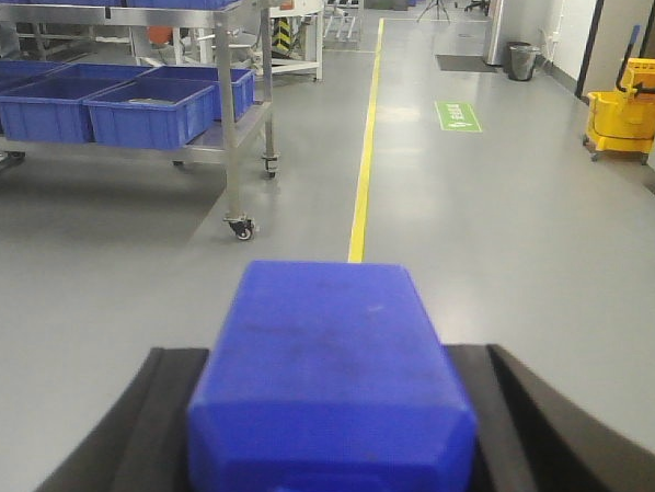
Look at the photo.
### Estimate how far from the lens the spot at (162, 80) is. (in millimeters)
2312 mm

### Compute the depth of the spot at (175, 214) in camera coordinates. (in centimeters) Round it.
241 cm

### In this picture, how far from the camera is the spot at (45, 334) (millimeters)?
1682 mm

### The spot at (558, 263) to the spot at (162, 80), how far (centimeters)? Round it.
175 cm

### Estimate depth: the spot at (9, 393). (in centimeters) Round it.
146 cm

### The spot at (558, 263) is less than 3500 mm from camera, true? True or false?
true

